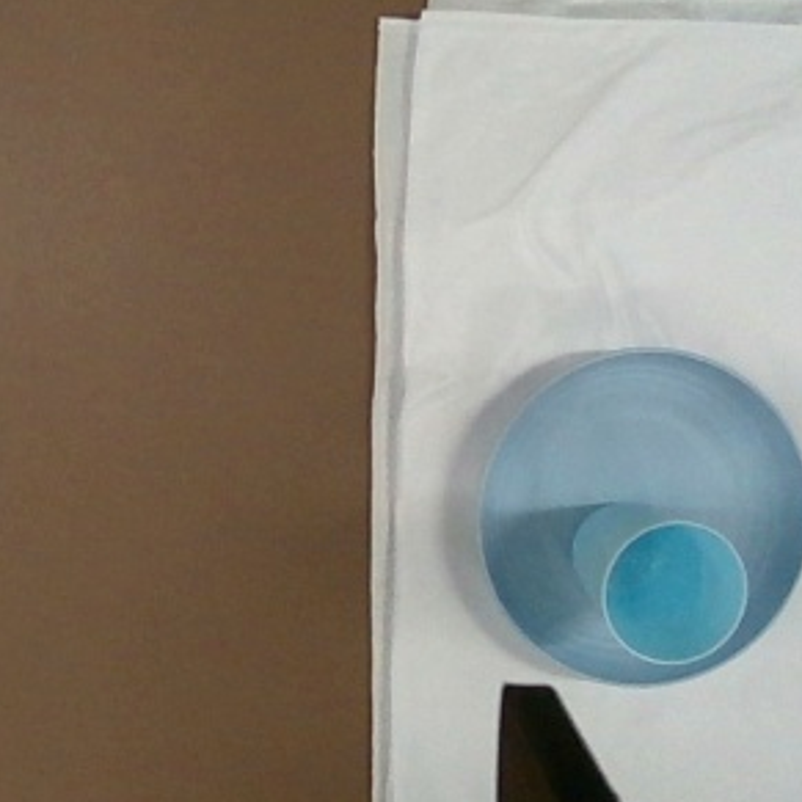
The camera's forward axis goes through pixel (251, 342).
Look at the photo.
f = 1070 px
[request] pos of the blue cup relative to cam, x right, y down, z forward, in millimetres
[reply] (234, 136, 593)
